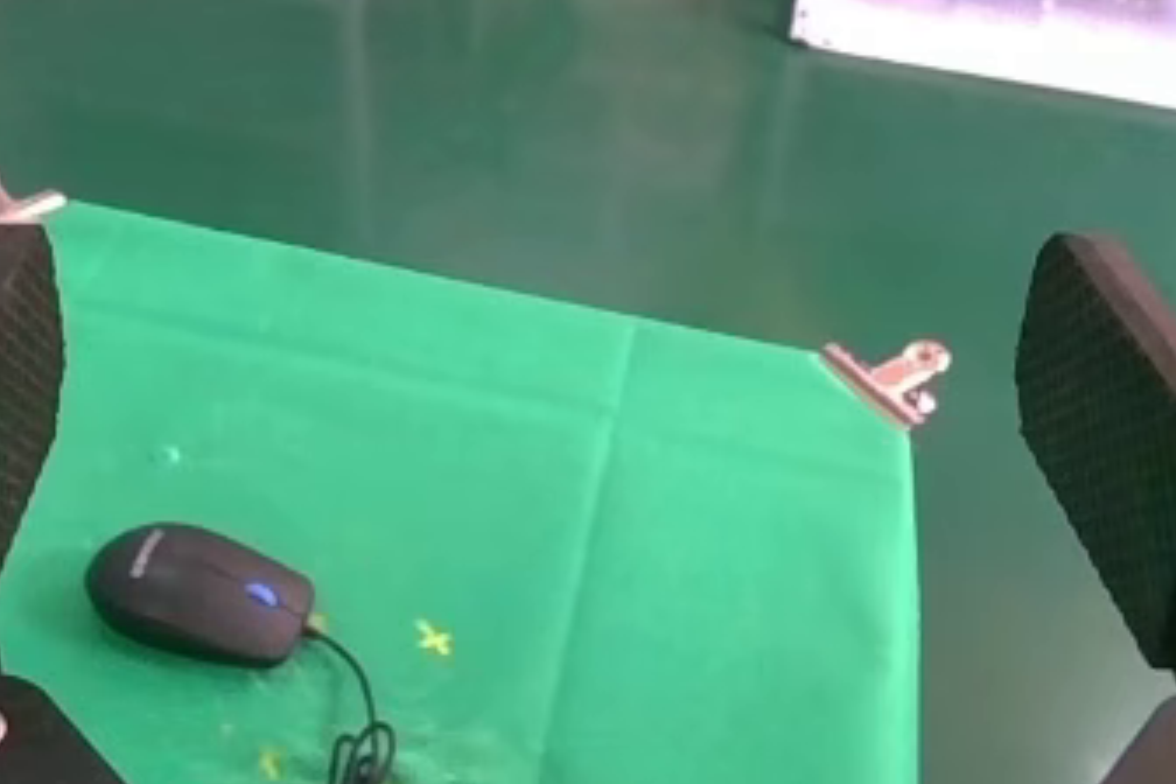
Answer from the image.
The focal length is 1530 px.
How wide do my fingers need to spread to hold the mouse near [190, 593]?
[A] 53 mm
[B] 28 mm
[A] 53 mm
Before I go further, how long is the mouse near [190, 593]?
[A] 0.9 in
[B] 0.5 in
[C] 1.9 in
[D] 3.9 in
[D] 3.9 in
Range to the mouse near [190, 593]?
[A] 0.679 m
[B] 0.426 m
[A] 0.679 m
